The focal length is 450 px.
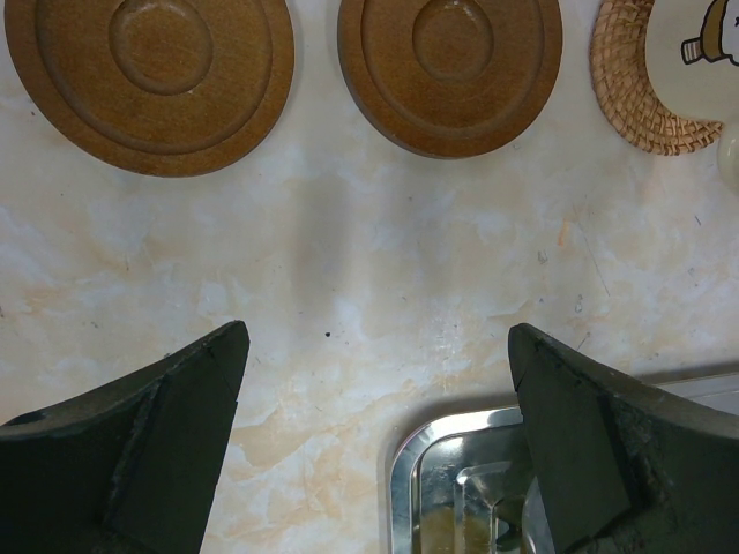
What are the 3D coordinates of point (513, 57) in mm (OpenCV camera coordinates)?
(67, -107, 216)

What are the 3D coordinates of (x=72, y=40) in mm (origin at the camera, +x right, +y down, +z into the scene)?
(-122, -95, 179)

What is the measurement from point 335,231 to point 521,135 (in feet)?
0.36

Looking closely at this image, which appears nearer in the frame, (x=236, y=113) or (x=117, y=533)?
(x=117, y=533)

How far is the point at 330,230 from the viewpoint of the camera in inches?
8.70

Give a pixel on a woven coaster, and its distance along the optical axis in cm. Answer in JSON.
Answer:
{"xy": [629, 110], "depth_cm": 24.0}

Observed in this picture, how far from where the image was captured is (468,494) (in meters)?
0.26

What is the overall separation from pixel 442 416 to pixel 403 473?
0.04 meters

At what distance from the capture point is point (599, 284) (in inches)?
10.19

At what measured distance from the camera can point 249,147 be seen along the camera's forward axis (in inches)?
7.80

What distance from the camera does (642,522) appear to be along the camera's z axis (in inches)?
2.93

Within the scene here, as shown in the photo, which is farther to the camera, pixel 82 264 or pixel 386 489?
pixel 386 489

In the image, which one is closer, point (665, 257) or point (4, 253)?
point (4, 253)

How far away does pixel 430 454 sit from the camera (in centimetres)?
25.1

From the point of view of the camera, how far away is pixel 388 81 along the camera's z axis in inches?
8.09

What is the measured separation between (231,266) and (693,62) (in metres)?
0.23

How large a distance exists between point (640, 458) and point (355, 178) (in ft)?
0.57

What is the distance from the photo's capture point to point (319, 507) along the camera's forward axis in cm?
24.4
